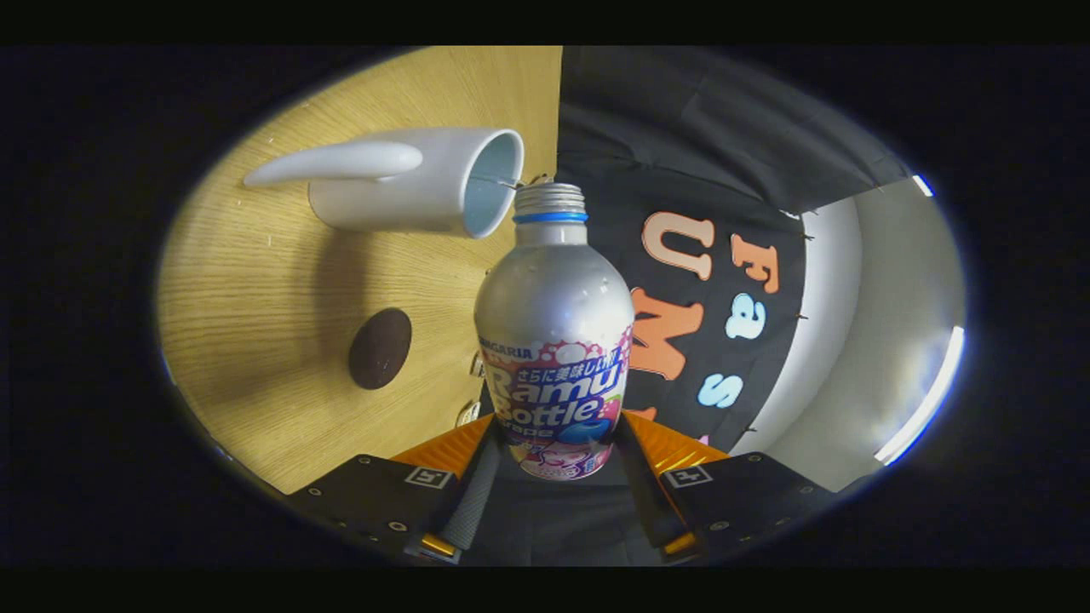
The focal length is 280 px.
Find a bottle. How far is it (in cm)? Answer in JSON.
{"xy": [554, 313], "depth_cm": 8.4}
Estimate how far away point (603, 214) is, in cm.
75.5
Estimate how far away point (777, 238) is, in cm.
70.0
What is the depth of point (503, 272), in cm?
9.2
